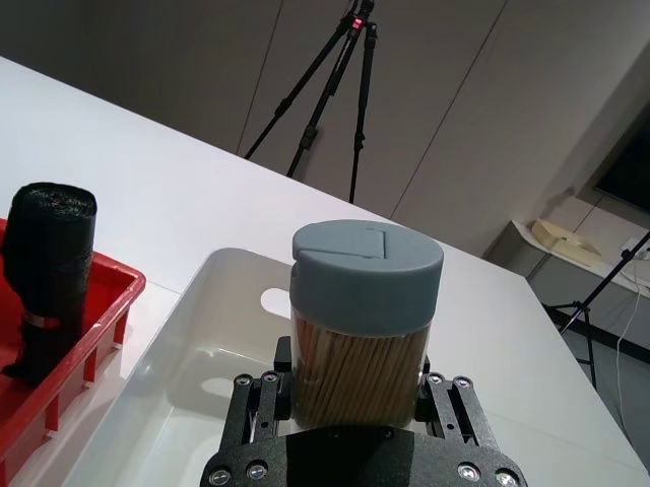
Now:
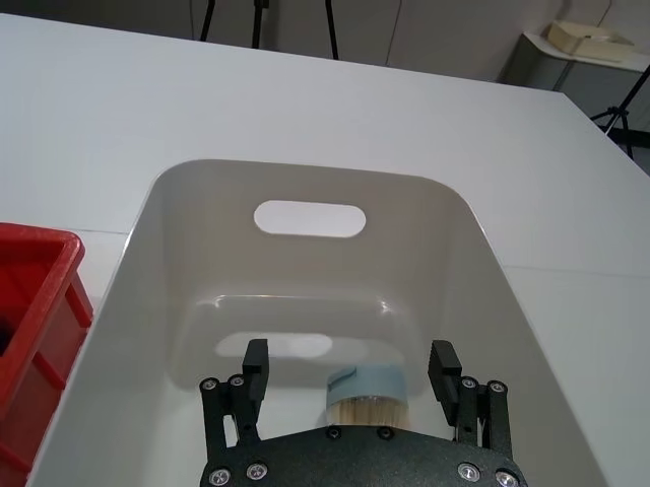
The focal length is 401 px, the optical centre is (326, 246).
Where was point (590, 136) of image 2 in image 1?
[540, 316]
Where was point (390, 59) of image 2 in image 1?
[395, 214]
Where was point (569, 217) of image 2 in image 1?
[507, 374]
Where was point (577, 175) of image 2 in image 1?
[522, 343]
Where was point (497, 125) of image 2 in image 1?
[465, 287]
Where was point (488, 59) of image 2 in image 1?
[479, 234]
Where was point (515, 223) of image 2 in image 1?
[460, 366]
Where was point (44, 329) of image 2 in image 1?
[111, 328]
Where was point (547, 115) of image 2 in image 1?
[508, 290]
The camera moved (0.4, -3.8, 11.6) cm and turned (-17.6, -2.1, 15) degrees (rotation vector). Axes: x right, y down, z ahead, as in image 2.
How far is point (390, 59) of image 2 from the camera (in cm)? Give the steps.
Match in image 1: (395, 214)
Lens distortion: small
With the camera's turn undone = (395, 214) rotated by (17.6, 2.1, -15) degrees = (388, 62)
Parallax in y = 62 - 59 = 3 px, too small to triangulate
Depth by eye ≈ 250.9 cm
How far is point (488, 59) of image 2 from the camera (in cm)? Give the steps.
Match in image 1: (479, 234)
Lens distortion: small
With the camera's turn undone = (479, 234) rotated by (17.6, 2.1, -15) degrees = (482, 59)
Parallax in x = 482 - 488 = -6 px, too small to triangulate
Depth by eye ≈ 247.0 cm
